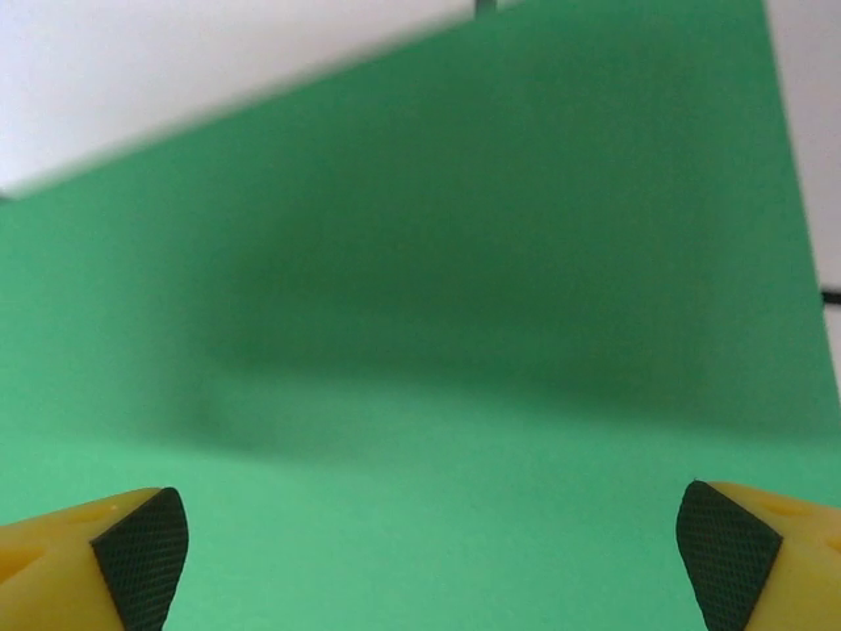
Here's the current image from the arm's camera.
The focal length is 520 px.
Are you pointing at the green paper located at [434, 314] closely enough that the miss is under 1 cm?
No
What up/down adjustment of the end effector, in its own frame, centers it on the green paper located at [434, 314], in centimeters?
Up: 2.4 cm
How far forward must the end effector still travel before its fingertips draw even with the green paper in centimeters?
~3.2 cm
